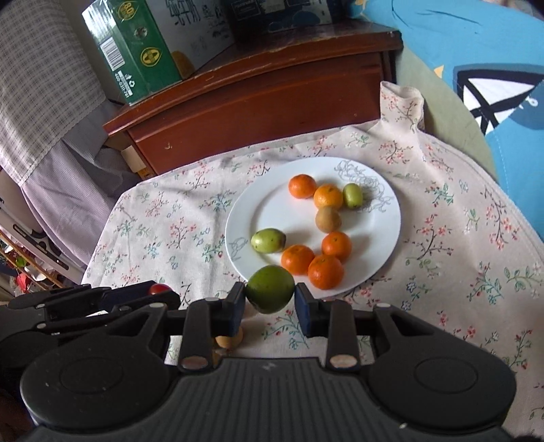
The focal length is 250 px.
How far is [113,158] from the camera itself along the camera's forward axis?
546mm

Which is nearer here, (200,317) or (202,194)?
(200,317)

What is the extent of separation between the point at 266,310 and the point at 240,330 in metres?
0.109

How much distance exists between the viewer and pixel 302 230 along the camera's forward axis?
28.7 centimetres

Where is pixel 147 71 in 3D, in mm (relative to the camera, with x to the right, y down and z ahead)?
(-176, -229, 285)

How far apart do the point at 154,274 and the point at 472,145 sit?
40.6cm

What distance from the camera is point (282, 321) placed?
0.225 m

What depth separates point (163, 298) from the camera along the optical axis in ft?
0.532

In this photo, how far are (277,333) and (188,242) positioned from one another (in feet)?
0.601

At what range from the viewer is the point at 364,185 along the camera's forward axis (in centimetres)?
29.1

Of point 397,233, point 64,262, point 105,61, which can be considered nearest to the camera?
point 397,233

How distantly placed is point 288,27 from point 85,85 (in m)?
0.541

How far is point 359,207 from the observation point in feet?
0.915

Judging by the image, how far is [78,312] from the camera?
0.158 meters

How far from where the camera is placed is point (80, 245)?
599mm

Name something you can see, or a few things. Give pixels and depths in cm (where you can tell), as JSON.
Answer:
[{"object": "dark wooden cabinet", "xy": [258, 92], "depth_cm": 33.1}, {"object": "green box", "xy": [133, 51], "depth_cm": 25.7}, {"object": "brown fruit", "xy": [230, 340]}, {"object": "large green fruit", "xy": [270, 288], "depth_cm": 13.3}, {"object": "white plate", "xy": [272, 211], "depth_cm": 31.8}]

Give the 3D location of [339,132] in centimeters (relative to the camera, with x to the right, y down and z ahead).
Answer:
(11.3, -15.4, 37.3)

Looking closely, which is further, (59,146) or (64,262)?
(64,262)
